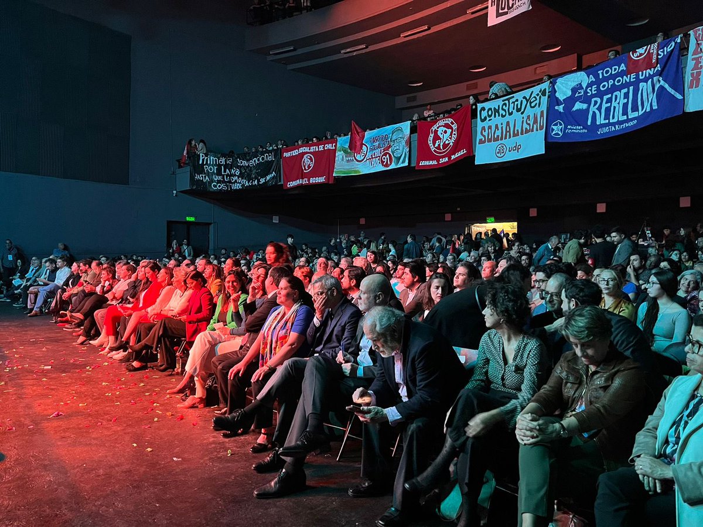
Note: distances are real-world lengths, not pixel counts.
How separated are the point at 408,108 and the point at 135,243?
13389 millimetres

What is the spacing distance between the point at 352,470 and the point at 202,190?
1658 centimetres

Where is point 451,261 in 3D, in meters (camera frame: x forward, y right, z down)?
(11.16, 2.07, -0.04)

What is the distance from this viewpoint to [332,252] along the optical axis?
1936 centimetres

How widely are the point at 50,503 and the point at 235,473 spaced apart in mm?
1072

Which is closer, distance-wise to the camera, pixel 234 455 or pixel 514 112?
pixel 234 455

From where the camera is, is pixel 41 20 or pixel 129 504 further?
pixel 41 20

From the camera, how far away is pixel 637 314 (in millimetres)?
4570

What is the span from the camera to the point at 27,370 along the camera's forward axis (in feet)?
21.3

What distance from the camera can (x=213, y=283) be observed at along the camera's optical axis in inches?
262

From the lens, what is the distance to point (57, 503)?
3.12m

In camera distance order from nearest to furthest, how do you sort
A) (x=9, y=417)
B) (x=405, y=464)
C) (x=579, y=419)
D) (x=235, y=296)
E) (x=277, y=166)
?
1. (x=579, y=419)
2. (x=405, y=464)
3. (x=9, y=417)
4. (x=235, y=296)
5. (x=277, y=166)

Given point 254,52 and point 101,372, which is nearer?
point 101,372

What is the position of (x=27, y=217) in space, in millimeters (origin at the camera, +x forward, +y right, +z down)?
(17234, -10275, -1460)

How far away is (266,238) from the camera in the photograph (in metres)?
22.6

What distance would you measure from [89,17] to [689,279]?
19856 mm

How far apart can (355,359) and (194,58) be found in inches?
783

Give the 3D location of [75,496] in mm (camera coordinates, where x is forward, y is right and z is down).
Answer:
(3213, -1631, 1378)

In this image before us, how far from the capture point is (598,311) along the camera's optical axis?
2473mm

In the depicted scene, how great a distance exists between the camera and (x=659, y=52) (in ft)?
24.9

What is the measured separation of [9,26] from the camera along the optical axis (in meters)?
16.6

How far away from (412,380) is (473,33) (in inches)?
641

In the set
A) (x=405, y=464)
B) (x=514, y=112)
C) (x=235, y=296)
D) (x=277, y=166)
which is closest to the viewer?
(x=405, y=464)
